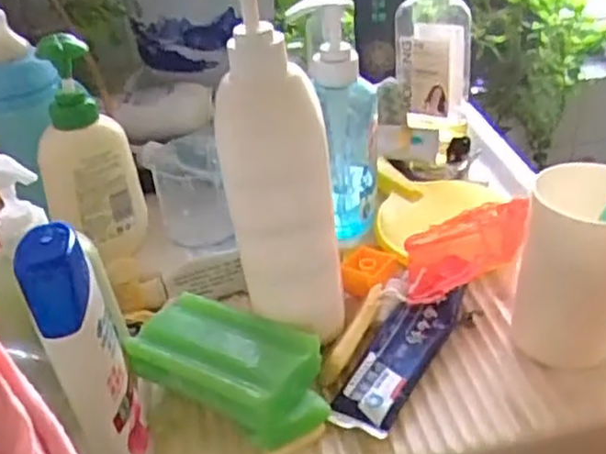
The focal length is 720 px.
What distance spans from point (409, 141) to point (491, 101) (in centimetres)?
65.6

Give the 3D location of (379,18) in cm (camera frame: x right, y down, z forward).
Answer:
(8.8, -24.3, 85.3)

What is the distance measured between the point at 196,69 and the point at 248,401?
0.503m

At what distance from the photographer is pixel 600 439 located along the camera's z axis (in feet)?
1.440

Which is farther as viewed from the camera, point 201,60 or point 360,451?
point 201,60

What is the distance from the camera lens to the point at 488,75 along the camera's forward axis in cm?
129.0

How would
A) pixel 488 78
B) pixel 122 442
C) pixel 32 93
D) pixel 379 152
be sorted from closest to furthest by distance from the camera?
pixel 122 442 < pixel 32 93 < pixel 379 152 < pixel 488 78

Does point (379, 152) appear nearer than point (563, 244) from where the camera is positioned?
No

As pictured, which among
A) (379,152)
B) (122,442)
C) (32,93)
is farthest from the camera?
(379,152)

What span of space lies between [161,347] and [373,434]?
5.76 inches

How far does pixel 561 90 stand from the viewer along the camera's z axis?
126.6 centimetres

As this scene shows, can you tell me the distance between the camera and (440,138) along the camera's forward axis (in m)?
0.743

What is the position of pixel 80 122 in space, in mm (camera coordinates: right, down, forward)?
(-174, -82, 553)

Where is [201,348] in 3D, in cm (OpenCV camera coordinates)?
(-6.6, 7.9, 46.2)

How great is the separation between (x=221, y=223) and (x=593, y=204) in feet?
0.947

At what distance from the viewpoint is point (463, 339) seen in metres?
0.505

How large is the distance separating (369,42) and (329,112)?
31.4 centimetres

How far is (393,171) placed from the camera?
0.687 metres

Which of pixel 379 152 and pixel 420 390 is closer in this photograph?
pixel 420 390

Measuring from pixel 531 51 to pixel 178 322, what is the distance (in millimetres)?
996

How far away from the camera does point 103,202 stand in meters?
0.562

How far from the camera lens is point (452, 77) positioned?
0.719 metres

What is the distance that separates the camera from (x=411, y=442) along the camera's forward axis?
43.5 centimetres
